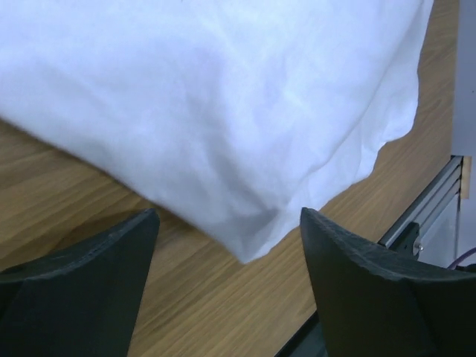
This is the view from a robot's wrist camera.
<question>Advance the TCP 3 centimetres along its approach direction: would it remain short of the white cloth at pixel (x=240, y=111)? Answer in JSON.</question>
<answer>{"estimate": true}</answer>
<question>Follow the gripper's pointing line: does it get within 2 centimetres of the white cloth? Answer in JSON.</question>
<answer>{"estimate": false}</answer>
